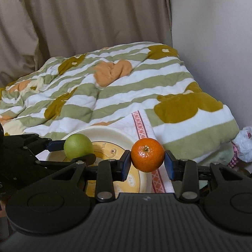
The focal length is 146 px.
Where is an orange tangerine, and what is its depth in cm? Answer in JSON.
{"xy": [147, 157], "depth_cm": 12.7}
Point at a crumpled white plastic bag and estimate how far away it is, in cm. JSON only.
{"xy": [248, 144], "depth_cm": 51.3}
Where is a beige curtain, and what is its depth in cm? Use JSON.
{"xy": [77, 29], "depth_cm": 95.2}
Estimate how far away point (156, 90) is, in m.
0.635
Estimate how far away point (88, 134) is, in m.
0.264
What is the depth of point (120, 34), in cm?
110.7
